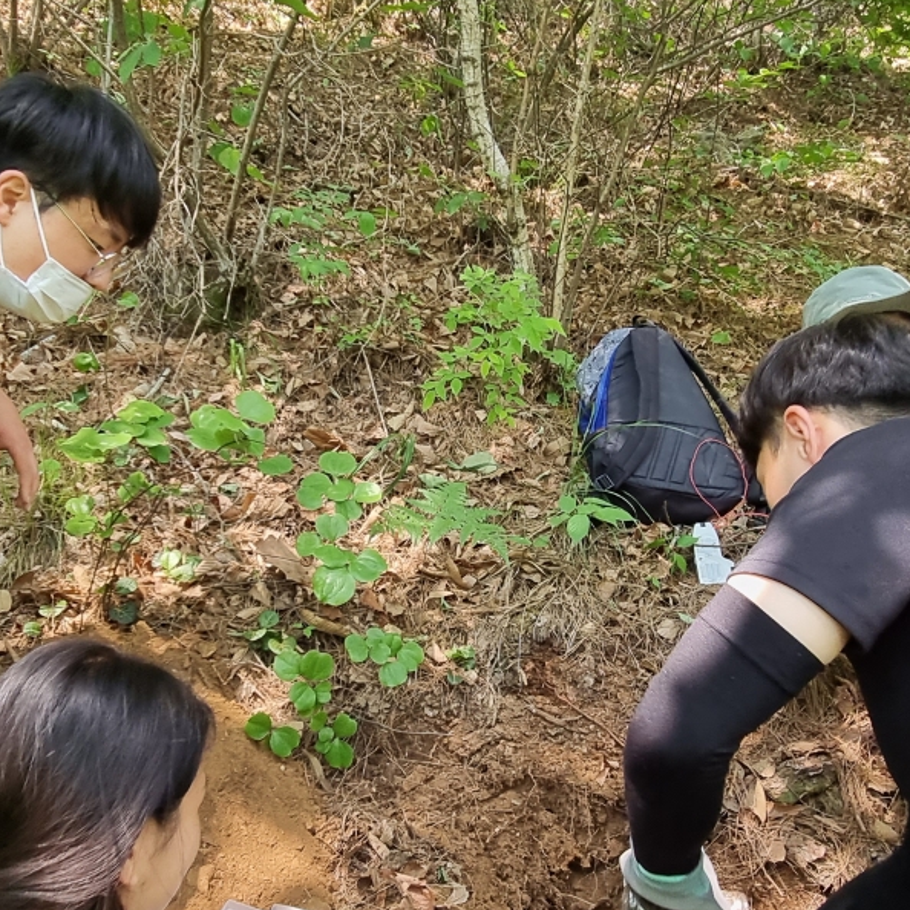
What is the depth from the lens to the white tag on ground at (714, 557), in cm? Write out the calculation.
Edges: (705, 522), (719, 584)
True size across the line of sight ≈ 20.8 cm
Size in pixels = √((719 - 705)² + (584 - 522)²) = 64 px
Focal length ≈ 910 px
Distance from the camera = focal length · true size / size in pixels = 910 · 20.8 / 64 = 295.8 cm
